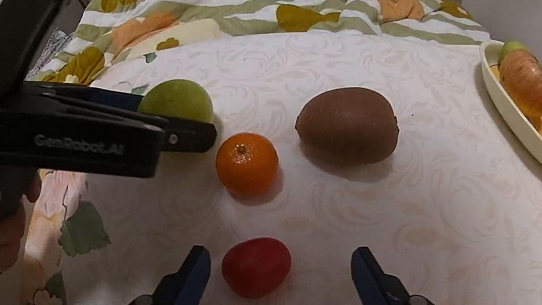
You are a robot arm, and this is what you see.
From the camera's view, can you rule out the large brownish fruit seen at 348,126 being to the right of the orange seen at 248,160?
no
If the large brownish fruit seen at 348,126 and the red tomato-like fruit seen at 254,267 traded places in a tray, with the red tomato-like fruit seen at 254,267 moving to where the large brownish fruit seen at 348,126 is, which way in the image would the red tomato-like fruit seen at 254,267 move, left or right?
right
